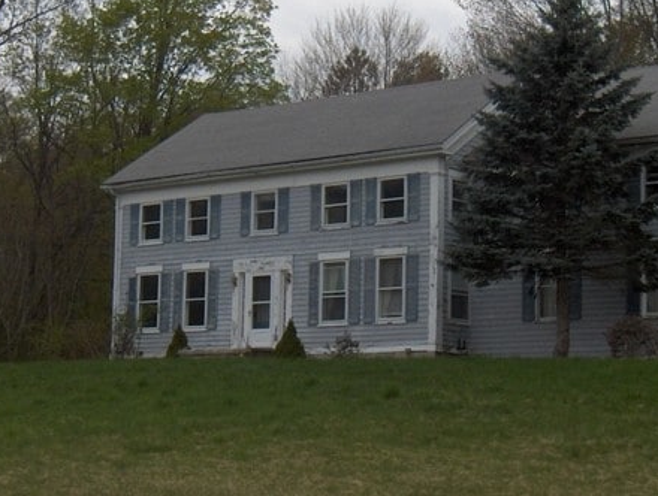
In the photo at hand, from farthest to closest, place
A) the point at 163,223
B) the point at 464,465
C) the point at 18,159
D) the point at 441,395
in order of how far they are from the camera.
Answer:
the point at 18,159
the point at 163,223
the point at 441,395
the point at 464,465

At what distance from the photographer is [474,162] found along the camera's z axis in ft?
112

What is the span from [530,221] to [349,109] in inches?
416

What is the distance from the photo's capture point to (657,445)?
2216 cm

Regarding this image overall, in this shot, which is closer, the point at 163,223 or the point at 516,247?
the point at 516,247

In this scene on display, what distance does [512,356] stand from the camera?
35482 millimetres

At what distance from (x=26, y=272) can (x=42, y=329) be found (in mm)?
1830

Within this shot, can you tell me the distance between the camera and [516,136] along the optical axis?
110ft

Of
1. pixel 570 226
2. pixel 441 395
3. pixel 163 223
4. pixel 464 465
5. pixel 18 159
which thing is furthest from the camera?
pixel 18 159

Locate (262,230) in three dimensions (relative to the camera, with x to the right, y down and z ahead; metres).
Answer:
(-1.61, -0.42, 40.11)

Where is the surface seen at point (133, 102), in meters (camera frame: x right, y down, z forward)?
(-6.35, -4.75, 53.87)

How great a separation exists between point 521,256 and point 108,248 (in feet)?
81.5

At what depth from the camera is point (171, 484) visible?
20.6 meters

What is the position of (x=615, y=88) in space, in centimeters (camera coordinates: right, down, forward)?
(590, -328, 3378)

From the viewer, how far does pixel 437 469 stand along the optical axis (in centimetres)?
2116

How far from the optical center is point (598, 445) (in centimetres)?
2238

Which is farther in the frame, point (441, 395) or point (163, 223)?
point (163, 223)

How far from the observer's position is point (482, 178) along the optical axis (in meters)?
34.3

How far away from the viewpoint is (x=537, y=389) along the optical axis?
27.1 m

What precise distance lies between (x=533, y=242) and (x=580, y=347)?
3.44 m

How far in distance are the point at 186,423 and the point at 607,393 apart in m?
6.72

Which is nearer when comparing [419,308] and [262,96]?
[419,308]

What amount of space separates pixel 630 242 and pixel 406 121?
8.05 metres
